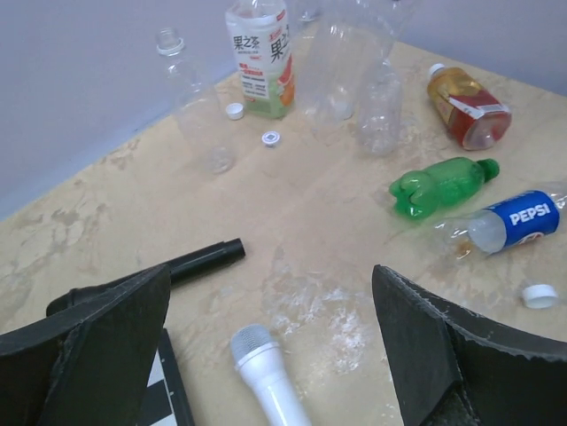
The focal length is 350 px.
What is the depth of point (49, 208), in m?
0.535
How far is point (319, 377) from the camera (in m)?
0.357
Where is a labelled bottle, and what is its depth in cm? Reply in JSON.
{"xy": [475, 117], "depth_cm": 47.8}
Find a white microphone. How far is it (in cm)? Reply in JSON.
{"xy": [257, 354], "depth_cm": 33.0}
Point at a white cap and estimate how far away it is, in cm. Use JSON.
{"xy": [235, 110], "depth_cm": 61.5}
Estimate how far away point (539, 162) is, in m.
0.499
